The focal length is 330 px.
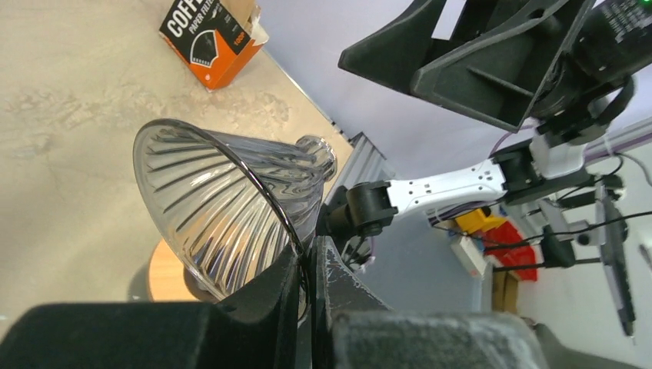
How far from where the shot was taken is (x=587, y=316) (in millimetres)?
2222

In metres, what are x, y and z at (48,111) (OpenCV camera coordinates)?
(-0.361, -0.098, 0.417)

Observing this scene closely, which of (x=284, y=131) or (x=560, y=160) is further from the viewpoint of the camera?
(x=284, y=131)

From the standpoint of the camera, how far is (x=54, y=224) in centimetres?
37.7

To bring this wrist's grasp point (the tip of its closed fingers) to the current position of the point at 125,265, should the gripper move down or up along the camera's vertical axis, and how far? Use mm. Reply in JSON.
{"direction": "down", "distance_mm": 72}

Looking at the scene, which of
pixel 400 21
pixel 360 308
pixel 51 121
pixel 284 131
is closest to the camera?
pixel 360 308

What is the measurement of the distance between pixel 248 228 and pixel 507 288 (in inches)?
111.96

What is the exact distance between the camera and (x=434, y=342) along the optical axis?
3.2 cm

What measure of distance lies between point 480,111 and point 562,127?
179 millimetres

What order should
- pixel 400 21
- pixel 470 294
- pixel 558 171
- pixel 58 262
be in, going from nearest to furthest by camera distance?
pixel 400 21
pixel 58 262
pixel 558 171
pixel 470 294

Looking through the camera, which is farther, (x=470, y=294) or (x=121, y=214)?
(x=470, y=294)

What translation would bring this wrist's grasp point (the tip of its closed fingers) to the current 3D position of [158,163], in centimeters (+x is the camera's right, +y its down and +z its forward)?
(-7.7, -3.7, 1.4)

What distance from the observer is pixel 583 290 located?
2.35 meters

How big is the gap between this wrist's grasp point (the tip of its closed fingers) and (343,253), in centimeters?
49.7

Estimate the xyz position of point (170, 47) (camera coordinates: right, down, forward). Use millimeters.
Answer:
(-284, -248, 579)

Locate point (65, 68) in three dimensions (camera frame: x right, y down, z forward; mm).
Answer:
(-367, -164, 452)

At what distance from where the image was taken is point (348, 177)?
29.74 inches

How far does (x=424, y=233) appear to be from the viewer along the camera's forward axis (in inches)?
33.81

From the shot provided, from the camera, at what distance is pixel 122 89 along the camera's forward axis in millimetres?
493

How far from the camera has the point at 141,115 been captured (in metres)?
0.50

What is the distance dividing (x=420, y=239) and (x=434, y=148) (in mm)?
229

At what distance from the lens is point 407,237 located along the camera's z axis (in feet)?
2.63

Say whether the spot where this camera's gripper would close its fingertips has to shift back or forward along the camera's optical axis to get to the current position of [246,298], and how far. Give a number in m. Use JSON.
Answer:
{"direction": "back", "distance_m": 0.066}

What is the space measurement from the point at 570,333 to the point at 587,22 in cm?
268.8

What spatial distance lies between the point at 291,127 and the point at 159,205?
54.5 cm

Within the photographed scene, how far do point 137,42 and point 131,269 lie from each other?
372 mm

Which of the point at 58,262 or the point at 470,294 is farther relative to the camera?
the point at 470,294
